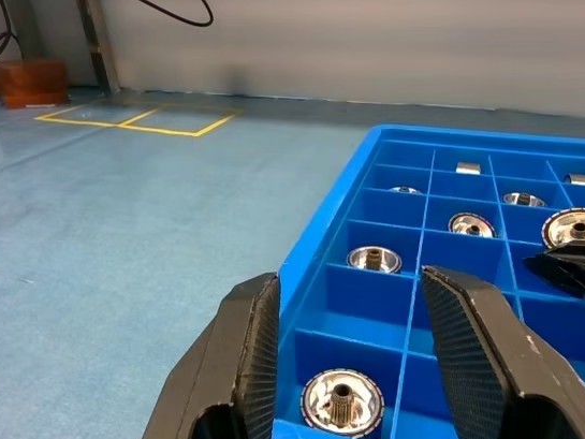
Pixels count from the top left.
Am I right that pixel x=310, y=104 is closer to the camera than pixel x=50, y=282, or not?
No.

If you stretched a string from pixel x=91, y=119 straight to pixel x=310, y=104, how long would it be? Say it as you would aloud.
Thirty-eight centimetres.

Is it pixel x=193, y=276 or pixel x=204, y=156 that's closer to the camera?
Pixel x=193, y=276.

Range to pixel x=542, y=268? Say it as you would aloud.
Twenty-three centimetres.

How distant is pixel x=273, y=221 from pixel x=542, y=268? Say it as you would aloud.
Twenty-two centimetres.

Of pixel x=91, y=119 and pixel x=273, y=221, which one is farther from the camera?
Pixel x=91, y=119.

